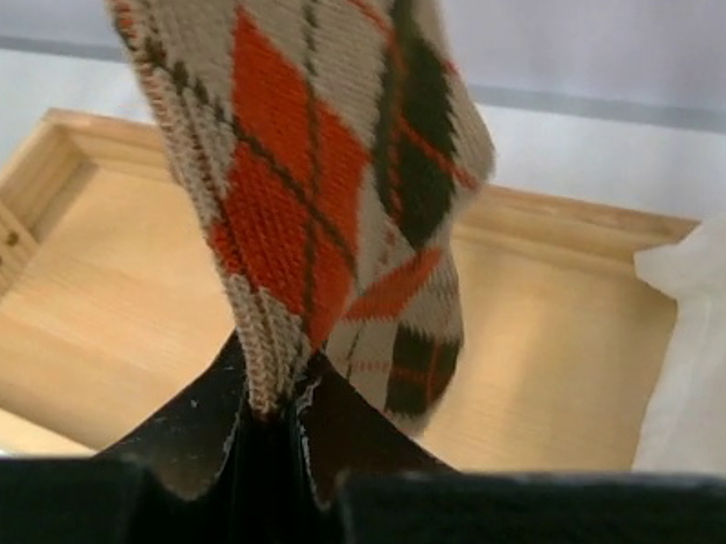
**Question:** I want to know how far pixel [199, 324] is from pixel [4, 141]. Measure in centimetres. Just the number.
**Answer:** 30.3

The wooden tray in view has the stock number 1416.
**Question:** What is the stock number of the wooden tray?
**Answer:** The wooden tray's stock number is 1416.

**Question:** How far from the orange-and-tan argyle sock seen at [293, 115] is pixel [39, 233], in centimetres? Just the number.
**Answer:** 47.7

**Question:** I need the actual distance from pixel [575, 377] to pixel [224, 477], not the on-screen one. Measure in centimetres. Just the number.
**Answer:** 35.0

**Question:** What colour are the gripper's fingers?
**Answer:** The gripper's fingers are black.

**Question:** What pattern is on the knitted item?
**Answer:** An argyle diamond pattern

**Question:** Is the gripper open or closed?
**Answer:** The gripper is closed, pinching the knitted fabric between its fingers.

